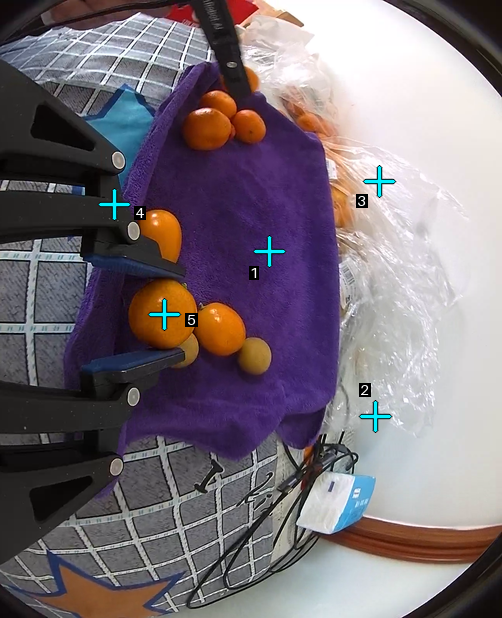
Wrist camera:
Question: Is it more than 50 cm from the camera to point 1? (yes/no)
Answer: no

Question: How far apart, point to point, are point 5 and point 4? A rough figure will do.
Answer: around 5 cm

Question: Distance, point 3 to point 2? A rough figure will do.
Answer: around 35 cm

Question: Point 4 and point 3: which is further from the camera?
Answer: point 3

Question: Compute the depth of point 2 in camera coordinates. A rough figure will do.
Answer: around 26 cm

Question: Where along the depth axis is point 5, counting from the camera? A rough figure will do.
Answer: around 10 cm

